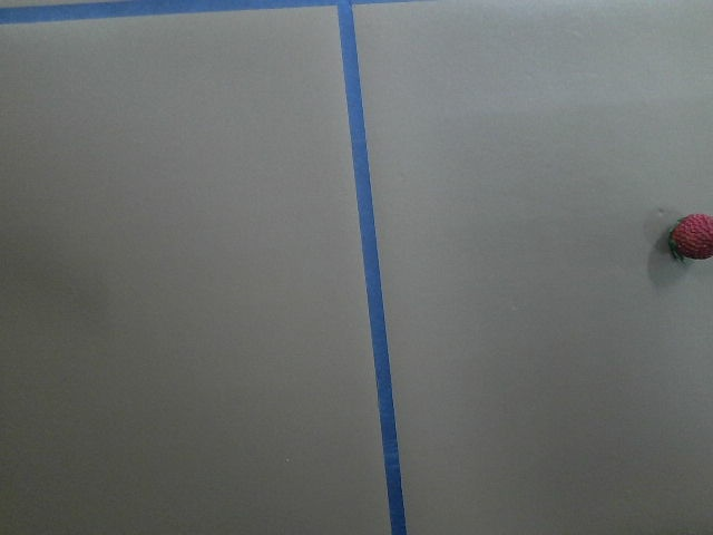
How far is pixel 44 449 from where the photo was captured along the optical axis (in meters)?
0.31

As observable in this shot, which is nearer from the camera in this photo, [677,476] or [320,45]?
[320,45]

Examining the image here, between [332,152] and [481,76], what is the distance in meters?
0.11

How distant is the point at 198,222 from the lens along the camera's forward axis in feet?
1.06

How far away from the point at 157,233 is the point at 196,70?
0.341ft

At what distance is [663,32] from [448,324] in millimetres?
251

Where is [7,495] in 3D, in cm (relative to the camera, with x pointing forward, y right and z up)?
(31.1, -21.2, -13.6)

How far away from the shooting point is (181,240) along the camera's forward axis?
322 millimetres

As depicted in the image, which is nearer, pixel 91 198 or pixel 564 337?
pixel 91 198

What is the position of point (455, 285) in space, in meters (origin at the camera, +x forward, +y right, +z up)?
(0.340, 0.064, -0.010)

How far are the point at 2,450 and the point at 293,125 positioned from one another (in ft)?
0.87

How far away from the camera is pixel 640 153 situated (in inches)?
13.94

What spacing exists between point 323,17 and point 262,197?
0.399 ft

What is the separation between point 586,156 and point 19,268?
368 mm

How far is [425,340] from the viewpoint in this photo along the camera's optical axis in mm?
338

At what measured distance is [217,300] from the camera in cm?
32.4

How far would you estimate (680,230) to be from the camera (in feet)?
1.12

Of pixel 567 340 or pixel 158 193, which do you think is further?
pixel 567 340

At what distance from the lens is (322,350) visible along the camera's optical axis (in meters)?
0.33

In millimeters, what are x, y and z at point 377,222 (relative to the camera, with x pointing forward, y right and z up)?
(335, 13, 31)

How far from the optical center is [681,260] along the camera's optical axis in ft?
1.17
